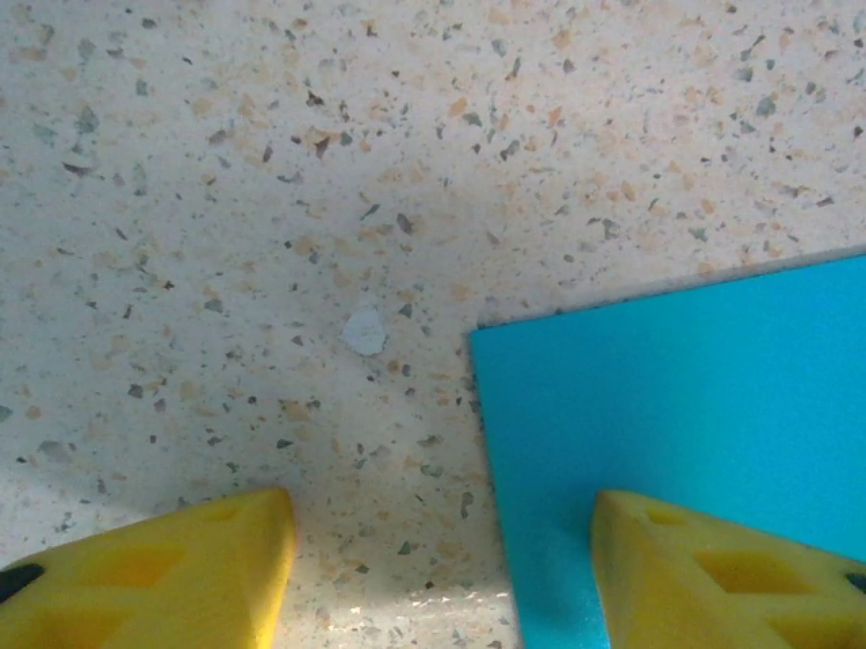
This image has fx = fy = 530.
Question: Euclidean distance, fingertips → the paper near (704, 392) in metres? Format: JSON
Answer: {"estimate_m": 0.055}

